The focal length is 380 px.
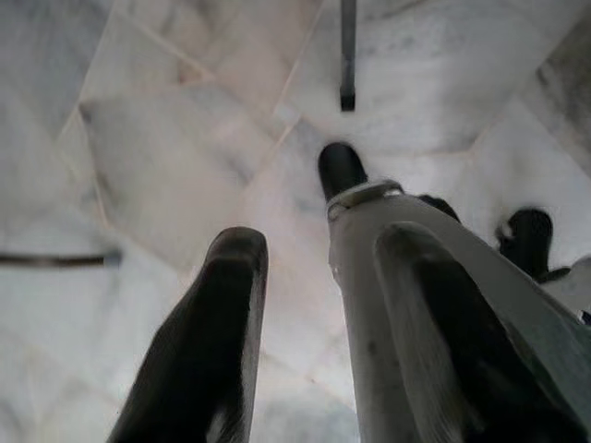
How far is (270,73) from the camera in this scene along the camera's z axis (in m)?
0.592

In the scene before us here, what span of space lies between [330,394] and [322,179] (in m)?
0.383

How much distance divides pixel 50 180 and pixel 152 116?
223 millimetres

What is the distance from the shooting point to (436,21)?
564 millimetres

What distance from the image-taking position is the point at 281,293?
25.35 inches

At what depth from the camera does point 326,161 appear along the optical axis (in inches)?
23.42

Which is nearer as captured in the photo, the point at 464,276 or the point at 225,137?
the point at 464,276

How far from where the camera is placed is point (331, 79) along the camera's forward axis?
1.922 ft

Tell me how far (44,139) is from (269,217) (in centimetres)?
41.3

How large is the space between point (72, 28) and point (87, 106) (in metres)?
0.125

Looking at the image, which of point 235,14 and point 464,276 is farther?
point 235,14

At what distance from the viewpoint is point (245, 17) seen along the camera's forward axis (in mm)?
582

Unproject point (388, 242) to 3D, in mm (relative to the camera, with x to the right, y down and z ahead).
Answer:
(23, 6, 96)

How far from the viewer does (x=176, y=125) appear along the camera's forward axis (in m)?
0.618

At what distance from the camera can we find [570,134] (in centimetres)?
57.4

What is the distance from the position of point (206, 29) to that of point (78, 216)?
1.281 feet

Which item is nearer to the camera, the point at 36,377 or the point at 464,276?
the point at 464,276

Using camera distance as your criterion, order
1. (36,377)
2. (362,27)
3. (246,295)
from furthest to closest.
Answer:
(36,377) → (362,27) → (246,295)

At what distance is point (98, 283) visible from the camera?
2.220ft

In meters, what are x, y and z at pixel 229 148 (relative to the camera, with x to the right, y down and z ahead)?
(-0.115, -0.119, 0.617)

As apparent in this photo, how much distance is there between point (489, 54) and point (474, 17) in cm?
6.0

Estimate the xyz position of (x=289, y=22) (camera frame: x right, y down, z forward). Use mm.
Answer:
(-15, -307, 578)

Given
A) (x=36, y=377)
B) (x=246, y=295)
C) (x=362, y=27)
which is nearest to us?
(x=246, y=295)
